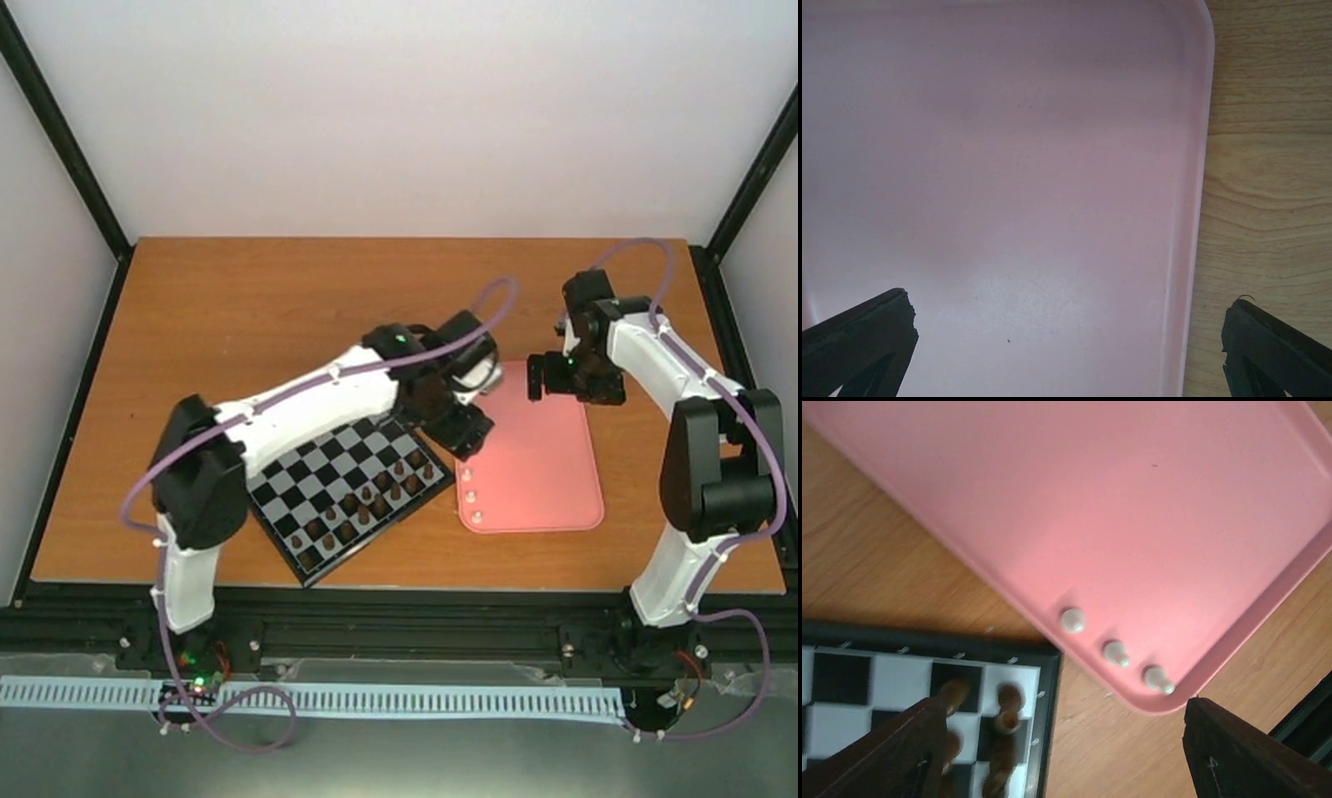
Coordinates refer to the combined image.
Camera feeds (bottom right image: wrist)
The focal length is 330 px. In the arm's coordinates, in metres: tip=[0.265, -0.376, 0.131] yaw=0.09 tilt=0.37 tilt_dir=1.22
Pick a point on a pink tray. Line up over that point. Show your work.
Pink tray: pixel (1149, 508)
Spot straight below the gripper: (1037, 636)
Gap right in the image: about 0.075 m
Gap up in the image: about 0.083 m
Image right, in the arm's axes = (cos(yaw), sin(yaw)) = (cos(0.09), sin(0.09)) = (0.996, 0.090)
Image up, in the arm's axes = (-sin(yaw), cos(yaw)) = (-0.090, 0.996)
Move = gap right * image right + gap up * image up = 0.075 * (0.996, 0.090) + 0.083 * (-0.090, 0.996) = (0.067, 0.089) m
Goal = tip + move = (0.265, -0.376) + (0.067, 0.089) = (0.332, -0.287) m
Distance to move = sqrt(0.067^2 + 0.089^2) = 0.111 m
Already lined up (within 0.02 m)? 0.111 >= 0.02, so no
